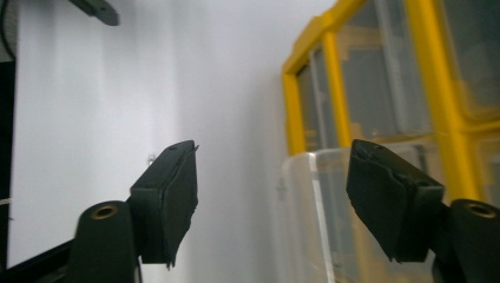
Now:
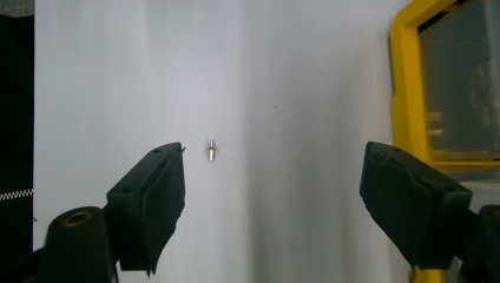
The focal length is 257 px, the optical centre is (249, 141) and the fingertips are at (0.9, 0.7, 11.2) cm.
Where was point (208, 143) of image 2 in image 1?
[150, 157]
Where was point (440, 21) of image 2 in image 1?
[306, 70]
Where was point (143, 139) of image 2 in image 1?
[101, 157]
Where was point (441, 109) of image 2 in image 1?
[314, 127]
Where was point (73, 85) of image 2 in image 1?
[48, 117]
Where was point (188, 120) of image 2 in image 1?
[134, 141]
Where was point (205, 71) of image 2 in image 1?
[147, 105]
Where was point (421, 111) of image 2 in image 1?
[301, 130]
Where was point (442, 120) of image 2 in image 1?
[316, 136]
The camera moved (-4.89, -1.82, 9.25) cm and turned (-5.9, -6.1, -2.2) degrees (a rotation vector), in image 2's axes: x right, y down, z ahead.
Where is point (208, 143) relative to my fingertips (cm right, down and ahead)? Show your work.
In image 1: (150, 157)
Lens distortion: small
With the camera's turn undone = (150, 157) rotated by (5.9, 6.1, 2.2) degrees = (180, 127)
Parallax in x = 180 − 208 = -28 px
Pixels from centre = 180 − 249 = -69 px
Depth = (focal length × move right − pixels from centre × move ahead) / parallax = (257 × (-4.89) − (-69) × 9.25) / (-28) = (-1256.73 − (-638.25)) / (-28) = -618.48 / (-28) = 22.1 cm
Right of the camera = (x − centre x) × depth / focal length = (208 − 249) × 22.1 / 257 = -3.5 cm
Down from the camera = (y − centre y) × depth / focal length = (143 − 141) × 22.1 / 257 = 0.2 cm
Offset = (right, down, depth) − fingertips = (-3.5, 0.2, 22.1) − (0.9, 0.7, 11.2) = (-4.4, -0.5, 10.9) cm
Between the fingers? no
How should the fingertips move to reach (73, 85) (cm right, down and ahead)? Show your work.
In image 1: (48, 117)
Lens distortion: small, but the shift is too small to rely on once the turn is undone
Estimated depth ≈ 21.0 cm
Right of the camera = (x − centre x) × depth / focal length = (73 − 249) × 21.0 / 257 = -14.4 cm
Down from the camera = (y − centre y) × depth / focal length = (85 − 141) × 21.0 / 257 = -4.6 cm
Offset = (right, down, depth) − fingertips = (-14.4, -4.6, 21.0) − (0.9, 0.7, 11.2) = (-15.3, -5.3, 9.8) cm
Between the fingers? no
